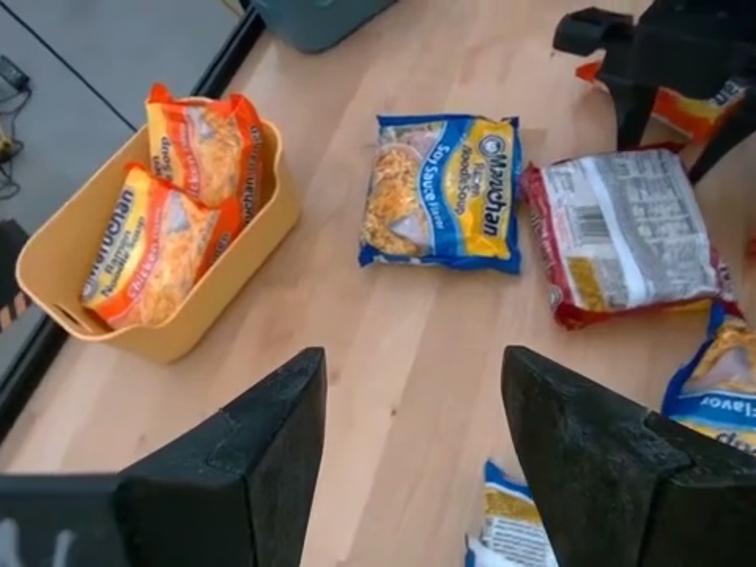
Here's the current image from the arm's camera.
> To head to the orange packet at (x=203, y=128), should the bin at (x=60, y=249) move down or up in the image?
Up
> quick one: does the orange packet move right or left to get to the bin at (x=60, y=249)?
Left
